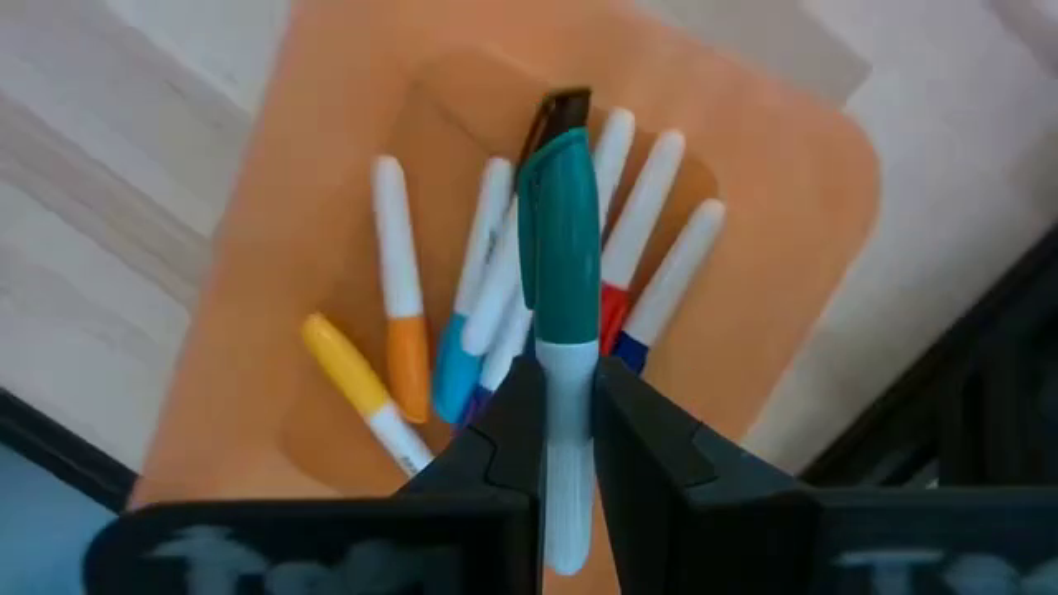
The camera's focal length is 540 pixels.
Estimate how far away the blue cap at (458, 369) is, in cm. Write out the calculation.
Real span ≈ 1.4 cm
Opposite edges: (437, 364), (479, 374)
Span in the image = √((479 − 437)² + (374 − 364)²) = 43 px
Depth = focal length × real span ÷ span in the image = 540 × 1.4 ÷ 43 = 17.6 cm
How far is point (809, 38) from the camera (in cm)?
16.5
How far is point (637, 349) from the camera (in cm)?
17.7
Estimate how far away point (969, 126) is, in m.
0.170
